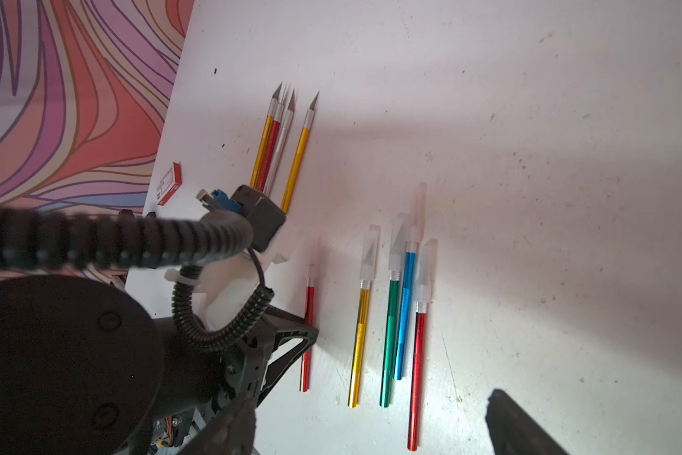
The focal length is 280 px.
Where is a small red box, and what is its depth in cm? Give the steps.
Pixel: (172, 180)
Edge pixels: (157, 202), (180, 168)
Apparent span = √((180 − 157)² + (202 − 168)²) = 41 px
True span ≈ 6.9 cm
Distance from the camera = focal length × true span / apparent span = 280 × 6.9 / 41 = 47.1 cm
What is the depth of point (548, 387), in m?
0.171
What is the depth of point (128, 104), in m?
0.536
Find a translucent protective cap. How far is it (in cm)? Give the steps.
Pixel: (371, 238)
Edge pixels: (366, 280), (373, 225)
Apparent span = √((373 − 366)² + (280 − 225)²) = 55 px
True span ≈ 4.7 cm
Distance from the camera = focal length × true span / apparent span = 280 × 4.7 / 55 = 23.9 cm
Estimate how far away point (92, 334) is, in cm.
9.7
